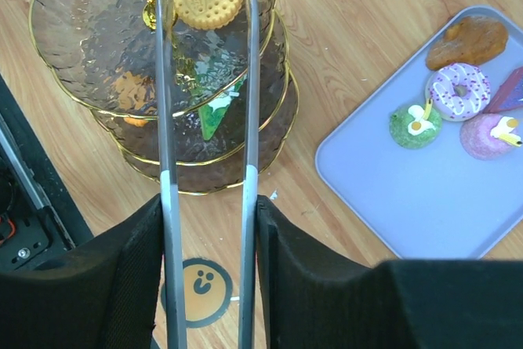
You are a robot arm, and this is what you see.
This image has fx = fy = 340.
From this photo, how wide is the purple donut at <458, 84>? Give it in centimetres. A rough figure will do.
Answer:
7 cm
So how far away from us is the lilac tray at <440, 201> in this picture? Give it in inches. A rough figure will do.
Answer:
16 in
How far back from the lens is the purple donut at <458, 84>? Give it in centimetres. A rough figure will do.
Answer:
39 cm
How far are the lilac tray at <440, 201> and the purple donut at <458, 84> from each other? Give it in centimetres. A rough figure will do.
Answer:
14 cm
